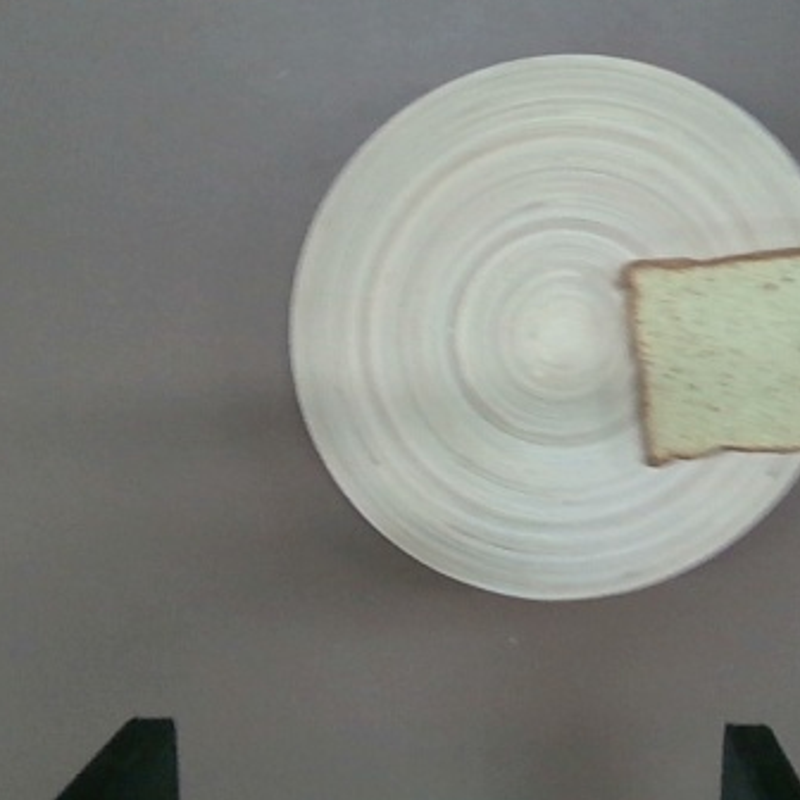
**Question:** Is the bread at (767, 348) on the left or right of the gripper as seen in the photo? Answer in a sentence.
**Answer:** Horizontally, the bread at (767, 348) is offset from the gripper to the right.

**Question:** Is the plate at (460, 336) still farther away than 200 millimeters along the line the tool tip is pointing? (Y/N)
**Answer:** Y

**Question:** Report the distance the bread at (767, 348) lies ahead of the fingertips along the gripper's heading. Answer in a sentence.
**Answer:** Along the tool axis, the bread at (767, 348) sits beyond the tool tip by 0.338 meters.

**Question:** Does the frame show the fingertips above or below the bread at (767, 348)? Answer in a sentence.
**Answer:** The fingertips appear below the bread at (767, 348) in the frame.

